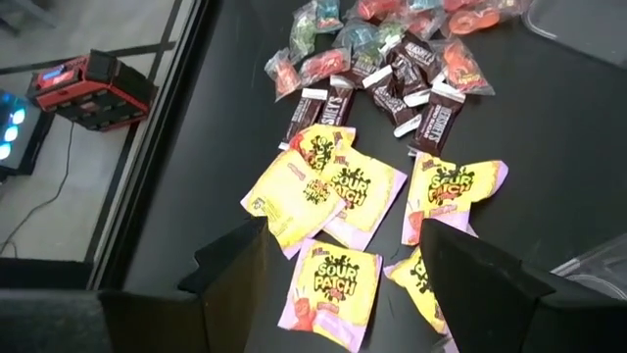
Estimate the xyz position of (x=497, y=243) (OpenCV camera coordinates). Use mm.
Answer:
(140, 50, 244)

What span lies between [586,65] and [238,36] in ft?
1.273

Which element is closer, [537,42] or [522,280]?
[522,280]

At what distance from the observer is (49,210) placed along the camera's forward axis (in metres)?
1.877

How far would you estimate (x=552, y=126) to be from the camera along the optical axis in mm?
255

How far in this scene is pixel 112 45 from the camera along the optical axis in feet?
7.048

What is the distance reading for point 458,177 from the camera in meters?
0.250

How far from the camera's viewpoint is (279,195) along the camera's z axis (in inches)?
11.83

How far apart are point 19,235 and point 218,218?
7.621 ft

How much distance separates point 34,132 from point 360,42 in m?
2.605

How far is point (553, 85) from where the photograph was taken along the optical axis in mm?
264

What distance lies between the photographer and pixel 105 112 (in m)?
1.668

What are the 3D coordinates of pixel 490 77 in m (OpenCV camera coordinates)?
(0.158, -0.092, 0.286)

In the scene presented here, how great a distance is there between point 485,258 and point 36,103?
219.2cm

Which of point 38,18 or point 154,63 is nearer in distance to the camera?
point 154,63

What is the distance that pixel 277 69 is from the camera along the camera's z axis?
1.222 feet

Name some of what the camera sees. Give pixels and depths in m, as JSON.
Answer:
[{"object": "packet", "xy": [328, 284], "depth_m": 0.264}, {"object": "yellow packets", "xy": [330, 193], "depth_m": 0.292}]

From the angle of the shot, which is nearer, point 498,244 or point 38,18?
point 498,244
